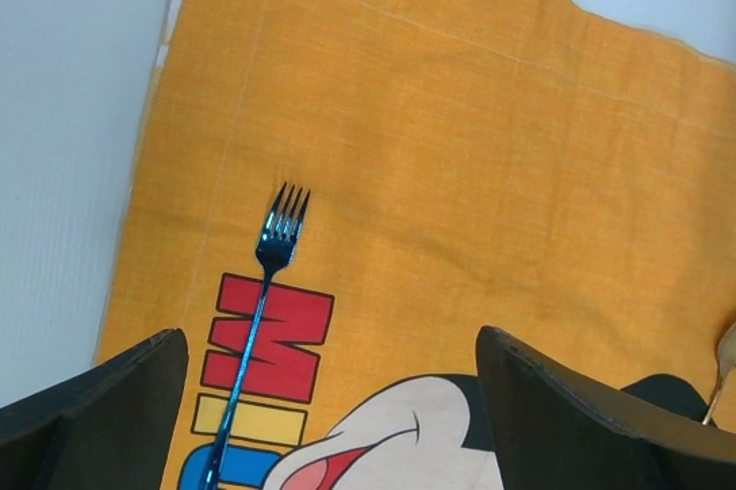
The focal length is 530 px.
- In image coordinates, is the blue fork @ 252,341 located right or left of the orange placemat @ 495,177?
- Left
- So if the arm pushes the gripper 0.055m forward, do the fingertips end up past the blue fork @ 252,341 or not? Write 1 for yes and 0 for no.
- 0
- Please state whether the blue fork @ 252,341 is down or up from the orange placemat @ 495,177 in the image frame.
- Down
- Would the gripper's fingertips pass the orange placemat @ 495,177 on a forward move of 0.3m? Write 1 for yes and 0 for no.
- 1
